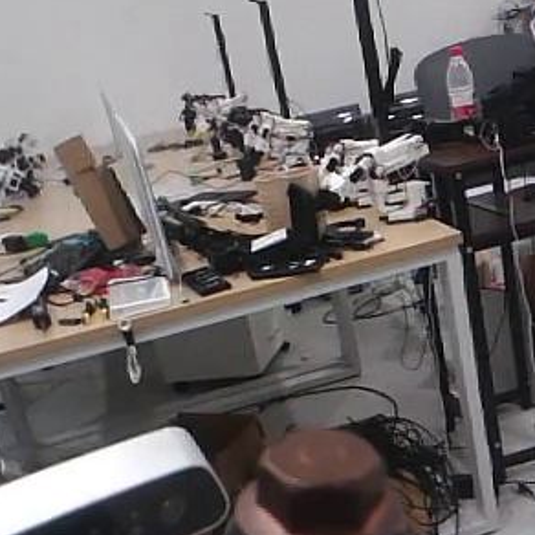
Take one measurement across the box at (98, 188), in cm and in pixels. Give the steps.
True size ~ 28.1 cm
Edges: (69, 140), (131, 244)
Size in pixels = sqrt((131 - 69)**2 + (244 - 140)**2) = 121 px
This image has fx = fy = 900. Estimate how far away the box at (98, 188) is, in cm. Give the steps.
Distance = focal length * true size / size in pixels = 900 * 28.1 / 121 = 209.0 cm
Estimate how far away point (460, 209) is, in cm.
206.8
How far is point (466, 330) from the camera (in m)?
2.032
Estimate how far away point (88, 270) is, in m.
2.108
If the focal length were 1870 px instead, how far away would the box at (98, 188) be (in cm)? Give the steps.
Distance = focal length * true size / size in pixels = 1870 * 28.1 / 121 = 434.3 cm
